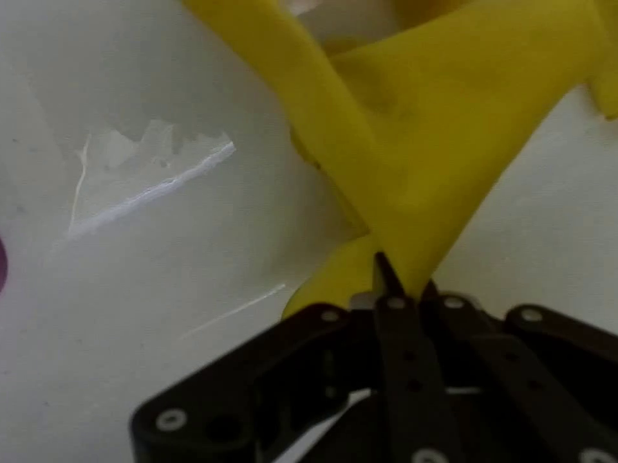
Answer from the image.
1. What distance separates pixel (194, 370) from the camera? Roughly is fine.
I'd say 0.26 m.
2. am i right that pixel (250, 351) is further from camera than pixel (396, 144)
(yes/no)
No.
3. Could you estimate how far pixel (282, 207) is from the camera? Roughly is fine.
0.23 m, roughly.
4. Pixel (458, 183) is how far from the camera? Roughly is fine.
0.14 m or so.
5. Compare the depth of pixel (463, 184) and pixel (206, 87); which is closer to the camera?
Closer: pixel (463, 184)
6. Kindly provide the distance between pixel (396, 144) and pixel (458, 183). Roughly is fine.
Estimated: 0.02 m.
7. Length of the straight line joining pixel (194, 370) and pixel (463, 184)? Roughly is fine.
0.18 m or so.
